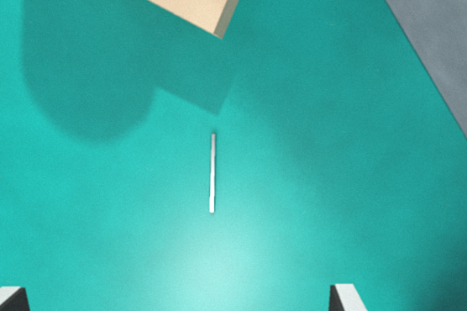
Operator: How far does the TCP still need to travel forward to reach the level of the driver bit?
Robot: around 12.6cm
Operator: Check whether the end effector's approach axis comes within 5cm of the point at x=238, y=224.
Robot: yes
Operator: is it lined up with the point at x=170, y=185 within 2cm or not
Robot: no
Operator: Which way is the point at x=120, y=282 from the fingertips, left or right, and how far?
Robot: left: 9.1cm
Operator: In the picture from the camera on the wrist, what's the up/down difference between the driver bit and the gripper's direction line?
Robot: up: 1.0cm
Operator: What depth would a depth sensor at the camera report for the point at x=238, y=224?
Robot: around 23.9cm
